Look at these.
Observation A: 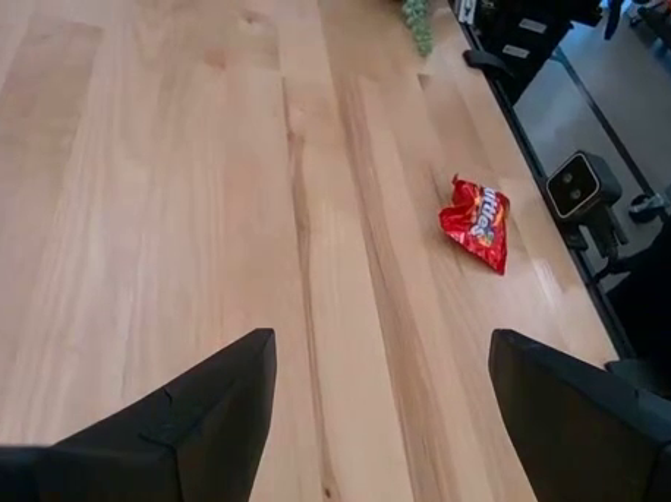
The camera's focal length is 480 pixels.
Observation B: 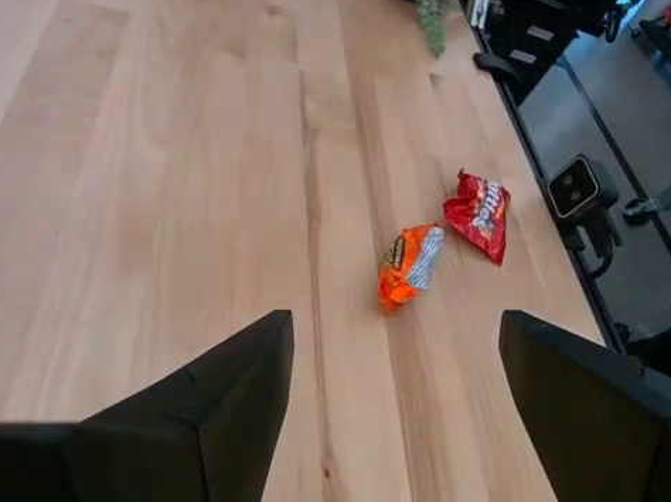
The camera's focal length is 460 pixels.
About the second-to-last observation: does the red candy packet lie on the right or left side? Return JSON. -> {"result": "right"}
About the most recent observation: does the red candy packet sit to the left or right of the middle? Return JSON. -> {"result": "right"}
